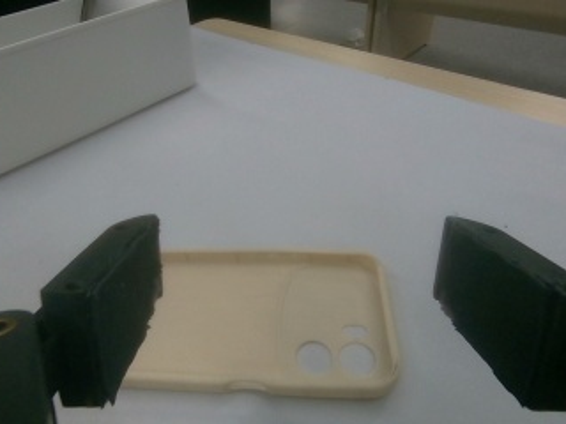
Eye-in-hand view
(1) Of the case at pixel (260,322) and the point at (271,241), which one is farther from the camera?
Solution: the point at (271,241)
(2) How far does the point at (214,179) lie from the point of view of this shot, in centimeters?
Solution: about 29.7 cm
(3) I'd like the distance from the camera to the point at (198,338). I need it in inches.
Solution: about 7.8 in
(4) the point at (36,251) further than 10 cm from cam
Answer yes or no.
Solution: yes
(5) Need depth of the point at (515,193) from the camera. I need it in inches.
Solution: about 10.4 in
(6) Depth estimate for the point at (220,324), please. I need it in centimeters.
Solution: about 20.4 cm
